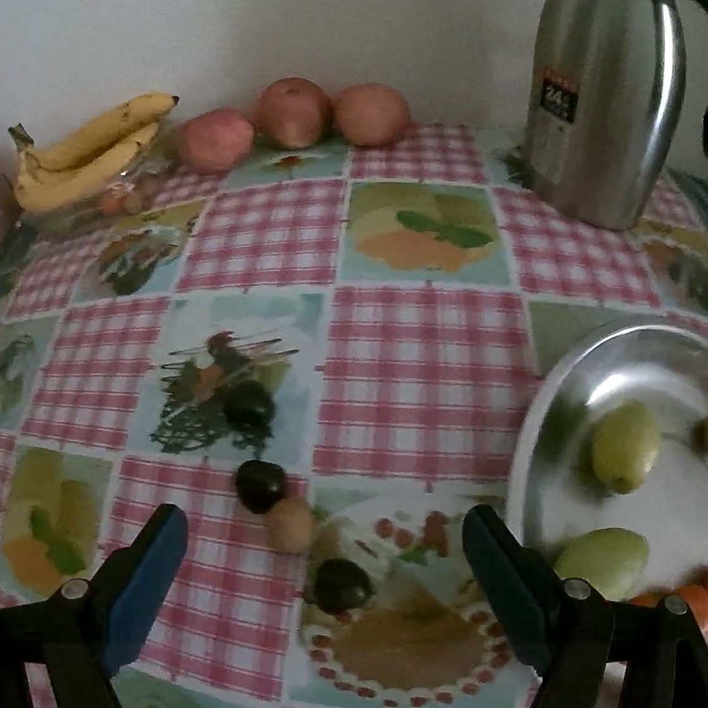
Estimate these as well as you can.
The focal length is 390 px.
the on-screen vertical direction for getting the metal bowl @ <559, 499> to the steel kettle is up
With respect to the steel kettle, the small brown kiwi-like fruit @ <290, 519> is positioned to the left in the frame.
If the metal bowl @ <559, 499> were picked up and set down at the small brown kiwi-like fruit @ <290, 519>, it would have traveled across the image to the left.
